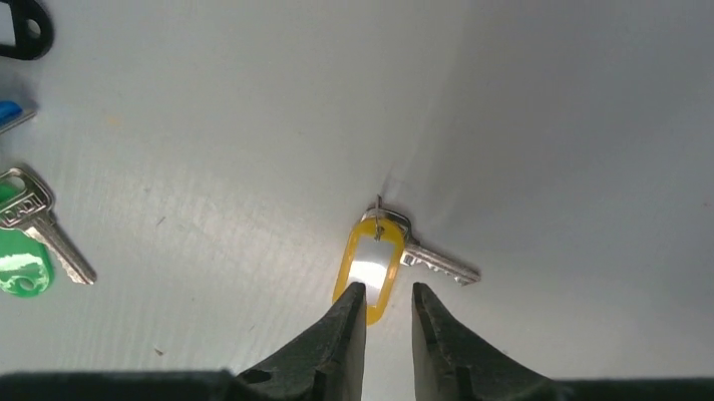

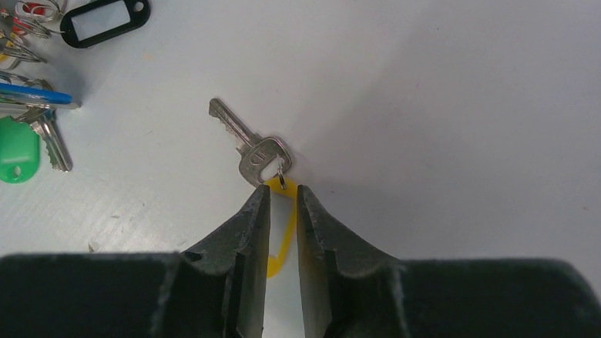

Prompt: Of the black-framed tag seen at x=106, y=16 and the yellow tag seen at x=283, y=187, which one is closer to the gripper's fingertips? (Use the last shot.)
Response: the yellow tag

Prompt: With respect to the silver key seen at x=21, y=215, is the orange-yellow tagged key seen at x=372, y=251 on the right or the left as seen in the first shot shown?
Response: right

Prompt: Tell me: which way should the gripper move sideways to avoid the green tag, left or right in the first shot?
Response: right

